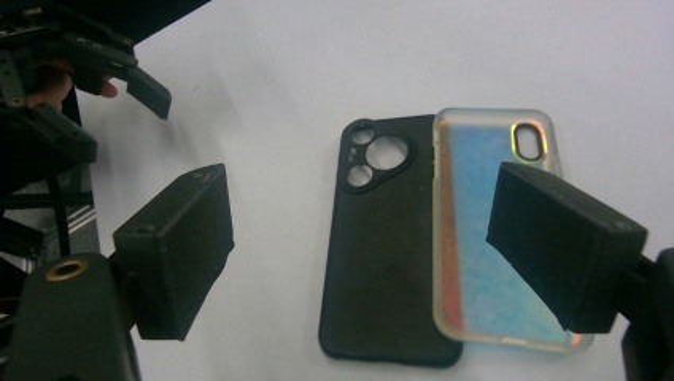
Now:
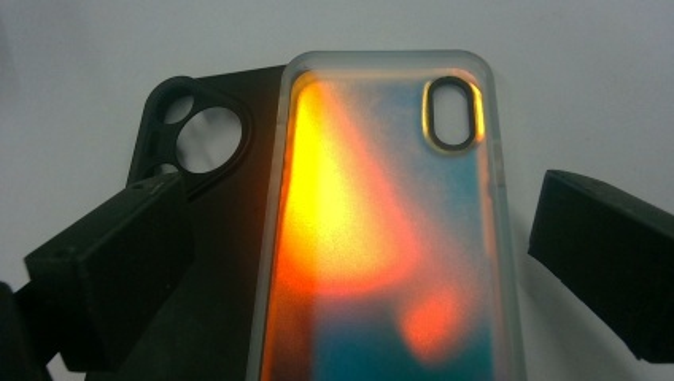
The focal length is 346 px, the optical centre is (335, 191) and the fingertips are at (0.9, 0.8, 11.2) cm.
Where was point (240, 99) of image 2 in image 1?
[404, 131]
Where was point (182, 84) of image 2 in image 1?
[365, 123]
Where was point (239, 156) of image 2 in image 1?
[408, 161]
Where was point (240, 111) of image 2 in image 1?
[405, 138]
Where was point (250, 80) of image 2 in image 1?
[410, 121]
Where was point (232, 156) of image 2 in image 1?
[404, 161]
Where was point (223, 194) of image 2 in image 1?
[400, 181]
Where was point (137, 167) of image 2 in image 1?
[343, 166]
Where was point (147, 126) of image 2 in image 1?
[346, 145]
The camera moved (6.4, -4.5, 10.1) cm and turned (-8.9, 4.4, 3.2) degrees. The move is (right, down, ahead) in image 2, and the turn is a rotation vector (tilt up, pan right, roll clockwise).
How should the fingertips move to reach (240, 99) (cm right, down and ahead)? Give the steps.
Same point in image 1: (404, 131)
Lens distortion: small
Corrected for the turn = (404, 131) rotated by (8.9, -4.4, -3.2) degrees = (374, 72)
Parallax in x = 374 - 240 = 134 px
Pixels from centre = 374 - 335 = 39 px
Depth = (focal length × move right - pixels from centre × move ahead) / parallax = (346 × 6.4 - 39 × 10.1) / 134 = (2214.4 - 393.9) / 134 = 1820.5 / 134 = 13.6 cm
Right of the camera = (x - centre x) × depth / focal length = (240 - 335) × 13.6 / 346 = -3.7 cm
Down from the camera = (y - centre y) × depth / focal length = (99 - 191) × 13.6 / 346 = -3.6 cm
Offset = (right, down, depth) - fingertips = (-3.7, -3.6, 13.6) - (0.9, 0.8, 11.2) = (-4.6, -4.4, 2.4) cm
Between the fingers? no
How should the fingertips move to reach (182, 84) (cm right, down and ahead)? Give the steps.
Same point in image 1: (365, 123)
Lens distortion: small
Corrected for the turn = (365, 123) rotated by (8.9, -4.4, -3.2) degrees = (334, 64)
Parallax in x = 334 - 182 = 152 px
Pixels from centre = 334 - 335 = -1 px
Depth = (focal length × move right - pixels from centre × move ahead) / parallax = (346 × 6.4 - (-1) × 10.1) / 152 = (2214.4 - (-10.1)) / 152 = 2224.5 / 152 = 14.6 cm
Right of the camera = (x - centre x) × depth / focal length = (182 - 335) × 14.6 / 346 = -6.5 cm
Down from the camera = (y - centre y) × depth / focal length = (84 - 191) × 14.6 / 346 = -4.5 cm
Offset = (right, down, depth) - fingertips = (-6.5, -4.5, 14.6) - (0.9, 0.8, 11.2) = (-7.4, -5.3, 3.4) cm
Between the fingers? no
